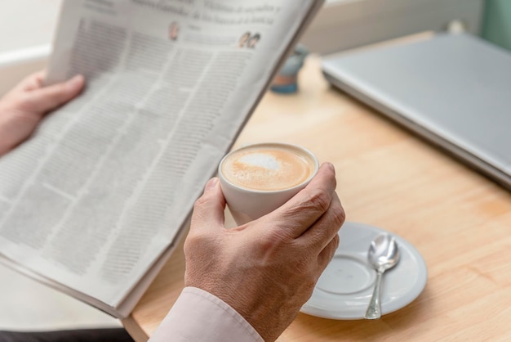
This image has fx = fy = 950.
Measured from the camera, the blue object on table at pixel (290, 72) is 138.7 centimetres away.
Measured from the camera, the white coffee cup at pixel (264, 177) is 89.5 centimetres away.
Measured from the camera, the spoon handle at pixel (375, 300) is 91.9 centimetres away.
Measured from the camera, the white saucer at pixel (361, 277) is 96.8 centimetres away.
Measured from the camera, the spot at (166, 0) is 119.5 centimetres away.
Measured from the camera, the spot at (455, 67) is 135.9 centimetres away.
